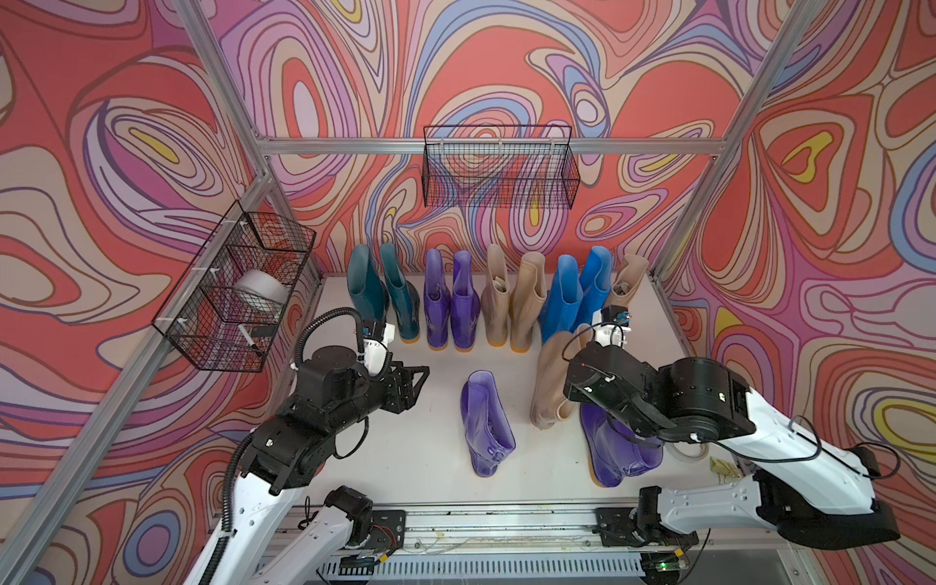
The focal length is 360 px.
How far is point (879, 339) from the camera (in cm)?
58.5
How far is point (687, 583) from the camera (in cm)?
69.0
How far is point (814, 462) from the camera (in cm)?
37.9
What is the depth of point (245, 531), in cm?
39.5
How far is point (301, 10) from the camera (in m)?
0.725
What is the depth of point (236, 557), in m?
0.386
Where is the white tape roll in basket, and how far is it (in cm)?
(259, 282), 74.9 cm
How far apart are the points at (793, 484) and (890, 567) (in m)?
0.433
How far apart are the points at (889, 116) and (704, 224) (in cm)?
46.9
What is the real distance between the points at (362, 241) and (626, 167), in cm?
81.9
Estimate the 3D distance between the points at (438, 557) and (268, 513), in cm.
45.3
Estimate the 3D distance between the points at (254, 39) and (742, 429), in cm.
106.9
